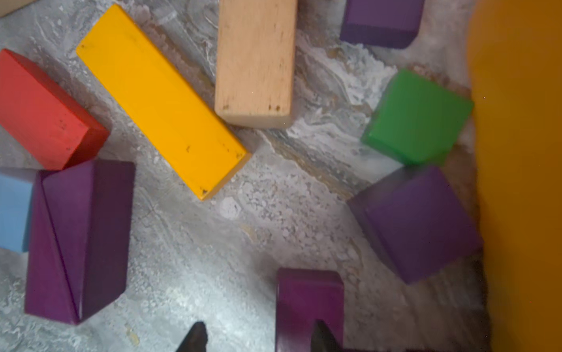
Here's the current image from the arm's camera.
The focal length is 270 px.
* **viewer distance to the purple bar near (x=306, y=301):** 11.3 centimetres
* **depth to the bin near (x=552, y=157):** 7.8 centimetres
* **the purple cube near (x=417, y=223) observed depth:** 9.8 centimetres
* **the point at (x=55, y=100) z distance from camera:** 11.7 centimetres
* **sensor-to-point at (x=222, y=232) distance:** 12.9 centimetres
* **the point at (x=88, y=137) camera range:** 11.9 centimetres
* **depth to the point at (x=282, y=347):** 11.4 centimetres
